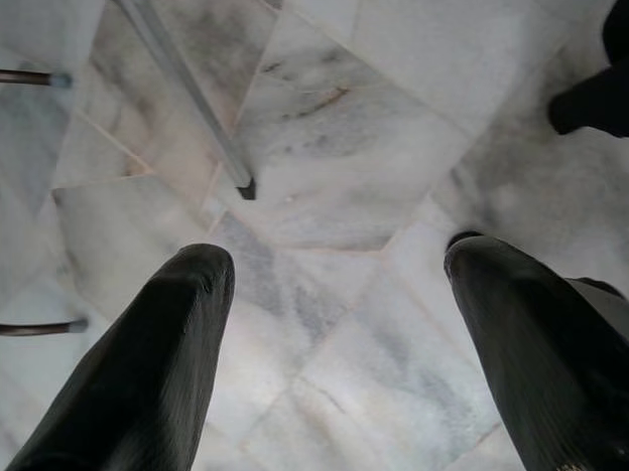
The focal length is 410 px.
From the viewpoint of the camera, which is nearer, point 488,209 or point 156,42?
point 156,42

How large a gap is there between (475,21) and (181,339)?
2.096 ft

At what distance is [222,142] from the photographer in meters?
0.568

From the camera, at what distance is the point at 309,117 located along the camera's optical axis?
63.6cm

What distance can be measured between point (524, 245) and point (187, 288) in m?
0.602

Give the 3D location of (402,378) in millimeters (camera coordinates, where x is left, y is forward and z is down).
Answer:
(-140, 643, 229)

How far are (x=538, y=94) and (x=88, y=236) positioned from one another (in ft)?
2.721

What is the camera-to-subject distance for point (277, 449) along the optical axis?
722mm

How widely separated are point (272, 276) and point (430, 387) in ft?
1.018

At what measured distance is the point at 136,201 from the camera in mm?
753

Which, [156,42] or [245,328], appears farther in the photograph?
[245,328]

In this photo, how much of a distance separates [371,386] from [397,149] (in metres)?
0.382

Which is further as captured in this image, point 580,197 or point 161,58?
point 580,197

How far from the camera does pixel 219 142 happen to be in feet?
1.827

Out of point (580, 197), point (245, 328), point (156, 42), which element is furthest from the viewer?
point (245, 328)

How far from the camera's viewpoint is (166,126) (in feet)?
2.315

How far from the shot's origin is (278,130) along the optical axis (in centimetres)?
65.1

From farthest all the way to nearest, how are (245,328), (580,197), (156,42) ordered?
(245,328) → (580,197) → (156,42)

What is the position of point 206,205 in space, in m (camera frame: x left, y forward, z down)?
(0.188, 0.700, -0.052)

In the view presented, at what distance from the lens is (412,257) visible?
2.029 ft

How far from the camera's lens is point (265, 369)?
0.707 metres

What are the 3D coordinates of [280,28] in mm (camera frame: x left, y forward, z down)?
(53, 632, -325)

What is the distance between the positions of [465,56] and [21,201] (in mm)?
898
